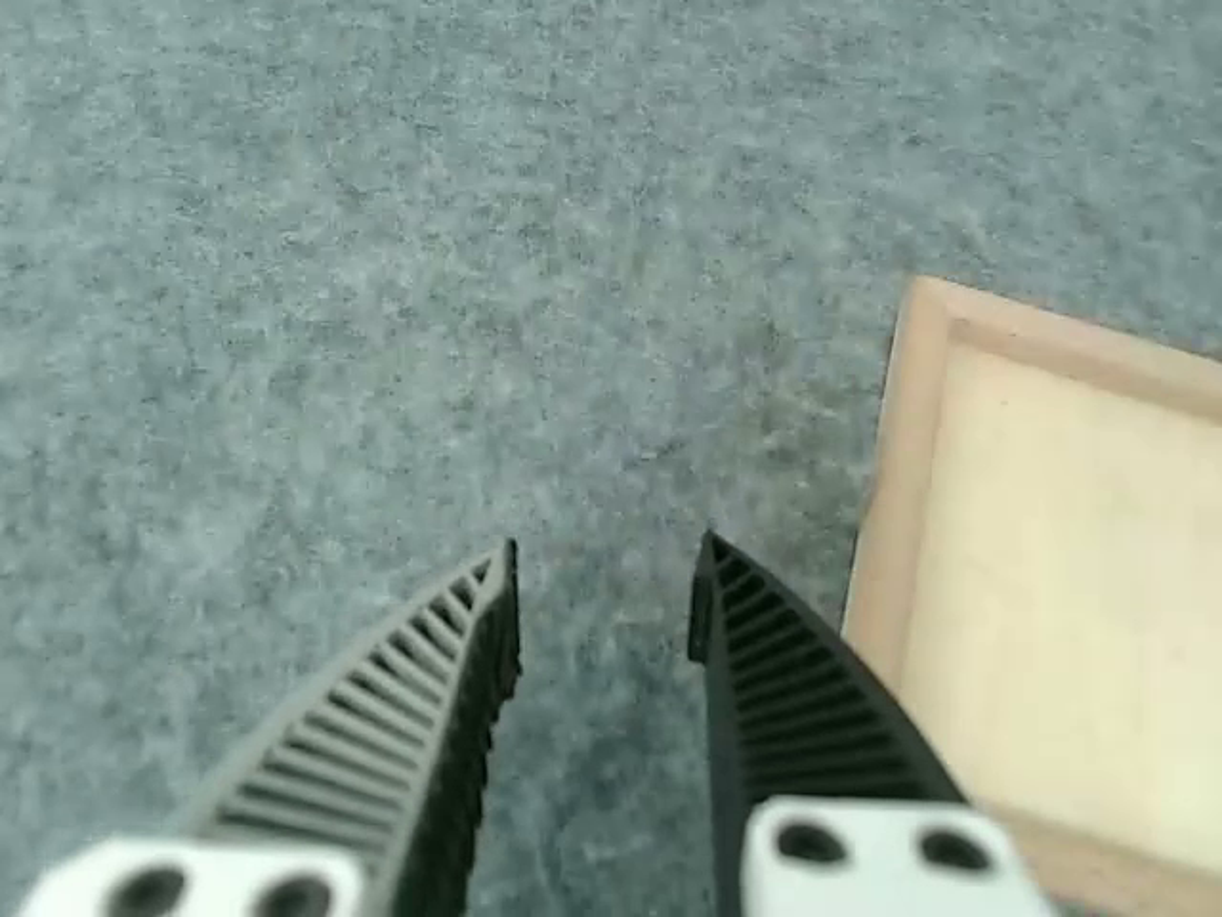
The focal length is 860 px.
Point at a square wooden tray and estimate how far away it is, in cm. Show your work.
Location: (1037, 591)
Edge pixels: (1033, 308), (1033, 870)
Span in pixels = 870 - 308 = 562 px
Actual span: about 11.8 cm
Depth = focal length * actual span / span in pixels = 860 * 11.8 / 562 = 18.1 cm
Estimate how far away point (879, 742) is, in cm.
9.0
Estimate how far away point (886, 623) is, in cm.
16.3
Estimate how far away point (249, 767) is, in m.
0.086
